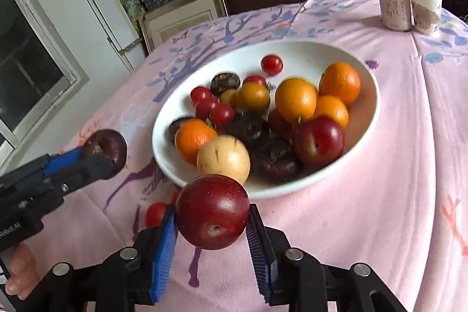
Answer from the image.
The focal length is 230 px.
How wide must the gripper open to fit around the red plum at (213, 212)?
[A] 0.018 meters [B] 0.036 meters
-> [B]
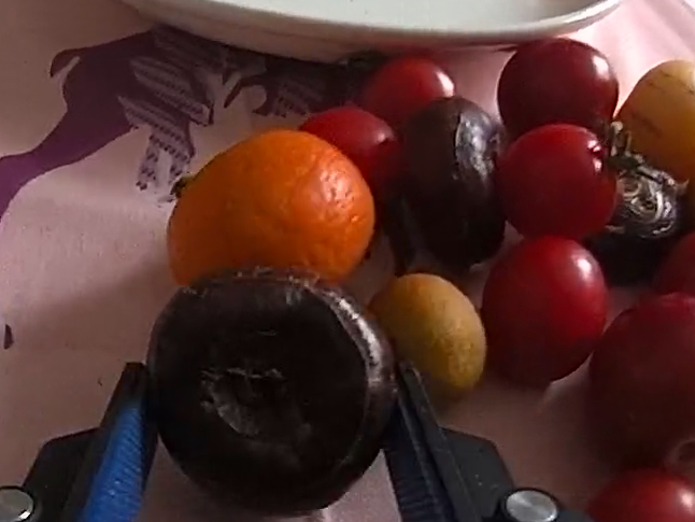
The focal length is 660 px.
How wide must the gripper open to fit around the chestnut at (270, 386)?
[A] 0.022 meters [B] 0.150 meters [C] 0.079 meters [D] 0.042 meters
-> [D]
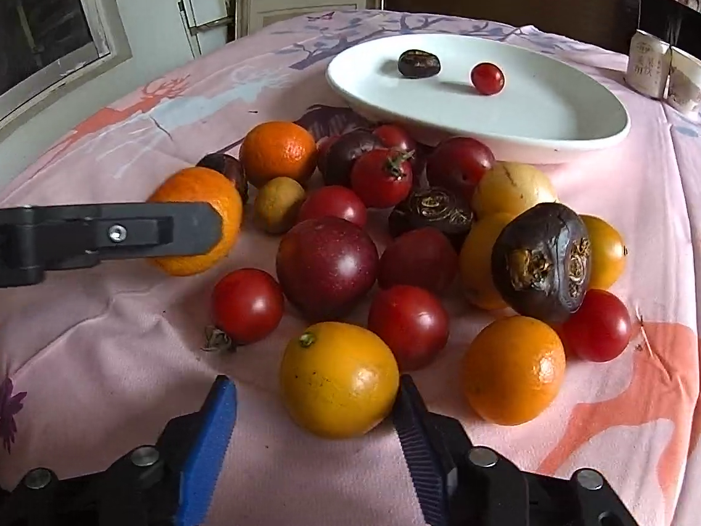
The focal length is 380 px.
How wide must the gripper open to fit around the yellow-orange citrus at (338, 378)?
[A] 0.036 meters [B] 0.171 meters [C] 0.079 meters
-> [A]
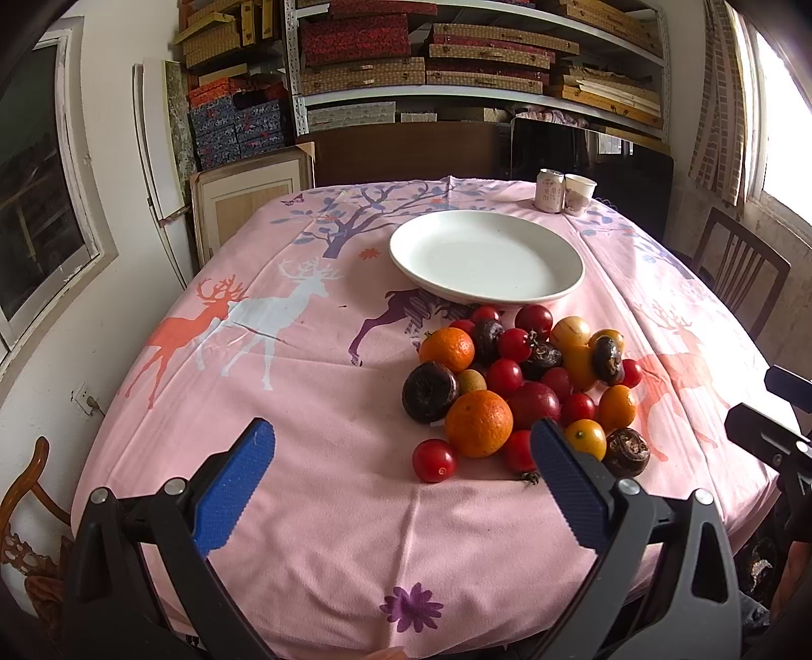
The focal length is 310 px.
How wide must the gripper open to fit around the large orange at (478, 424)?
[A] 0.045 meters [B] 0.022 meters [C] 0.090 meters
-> [A]
